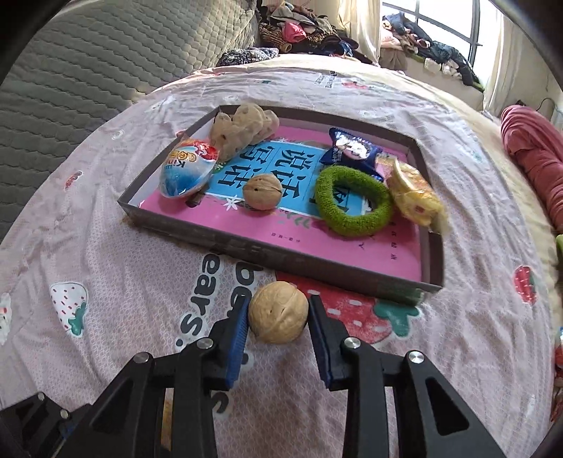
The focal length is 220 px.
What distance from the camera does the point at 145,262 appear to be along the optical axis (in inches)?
6.70

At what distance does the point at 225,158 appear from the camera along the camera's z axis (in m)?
0.233

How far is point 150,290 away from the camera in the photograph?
0.154m

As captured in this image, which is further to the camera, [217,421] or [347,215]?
[347,215]

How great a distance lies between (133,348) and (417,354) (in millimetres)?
178

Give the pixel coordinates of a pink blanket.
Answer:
(528, 151)

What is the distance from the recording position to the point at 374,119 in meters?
0.302

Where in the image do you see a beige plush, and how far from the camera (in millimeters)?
(243, 129), 221 millimeters

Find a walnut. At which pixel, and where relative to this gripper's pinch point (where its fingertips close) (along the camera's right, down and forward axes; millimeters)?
(278,319), offset (-2, -1, -28)

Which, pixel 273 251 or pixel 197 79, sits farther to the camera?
pixel 197 79

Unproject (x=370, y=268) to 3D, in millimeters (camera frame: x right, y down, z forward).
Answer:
(71, 17, 160)

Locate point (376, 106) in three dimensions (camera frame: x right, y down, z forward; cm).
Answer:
(19.8, -28.6, 34.2)

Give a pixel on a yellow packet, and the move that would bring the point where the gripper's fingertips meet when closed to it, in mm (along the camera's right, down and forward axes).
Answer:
(415, 193), offset (106, -78, 14)

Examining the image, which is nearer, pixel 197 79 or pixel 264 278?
pixel 264 278

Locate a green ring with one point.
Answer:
(352,201)

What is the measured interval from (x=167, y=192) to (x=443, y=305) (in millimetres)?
266

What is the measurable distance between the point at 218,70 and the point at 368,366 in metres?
0.881

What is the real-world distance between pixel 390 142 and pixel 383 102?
22.7 cm

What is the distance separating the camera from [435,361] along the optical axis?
112mm

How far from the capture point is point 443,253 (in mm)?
132

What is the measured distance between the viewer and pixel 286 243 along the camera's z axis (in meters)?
0.176

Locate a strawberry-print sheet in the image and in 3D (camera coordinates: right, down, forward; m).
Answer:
(105,264), at (-0.174, 0.018, 0.164)

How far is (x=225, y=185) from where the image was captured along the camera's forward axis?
0.716 feet
